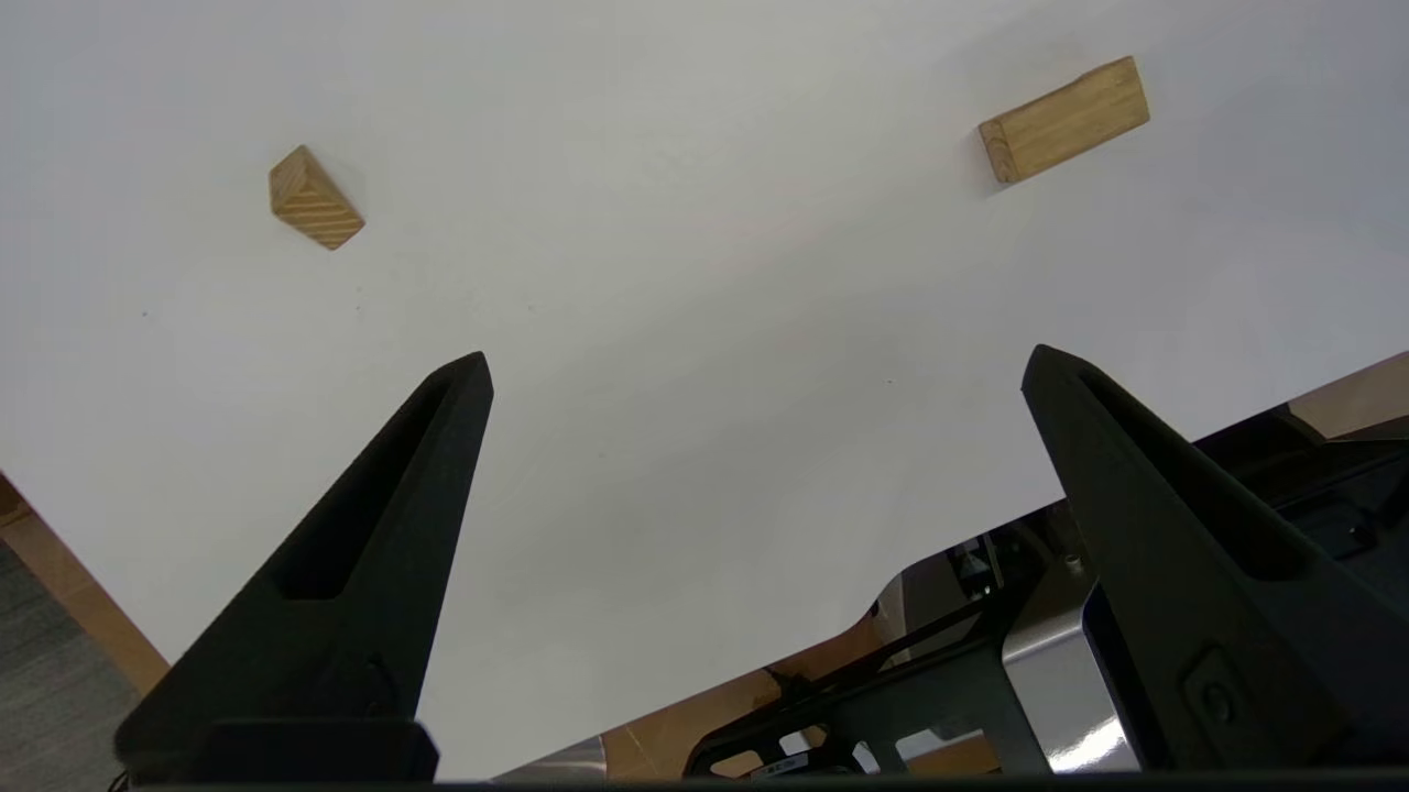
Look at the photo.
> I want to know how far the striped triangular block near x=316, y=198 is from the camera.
34.5 cm
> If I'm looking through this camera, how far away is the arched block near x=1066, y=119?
30.7 cm
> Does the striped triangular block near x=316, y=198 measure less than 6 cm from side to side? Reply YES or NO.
YES
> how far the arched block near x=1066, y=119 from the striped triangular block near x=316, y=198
35.1 cm
